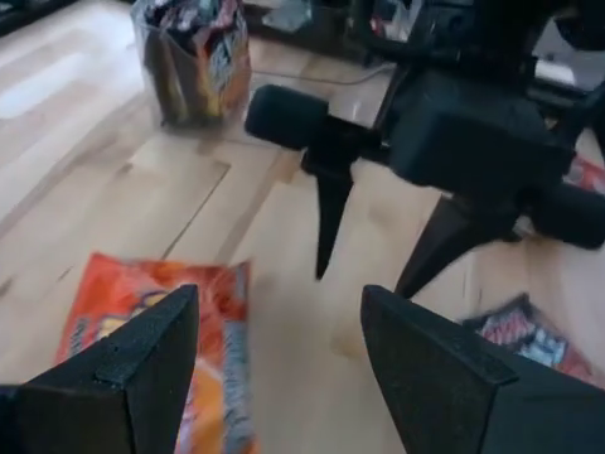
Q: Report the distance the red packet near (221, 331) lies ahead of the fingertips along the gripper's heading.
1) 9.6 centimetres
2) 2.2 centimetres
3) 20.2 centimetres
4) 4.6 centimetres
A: 1
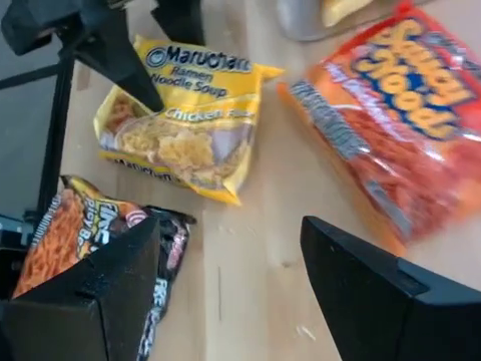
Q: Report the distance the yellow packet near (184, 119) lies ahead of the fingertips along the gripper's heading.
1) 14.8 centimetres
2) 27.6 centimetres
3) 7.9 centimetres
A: 1
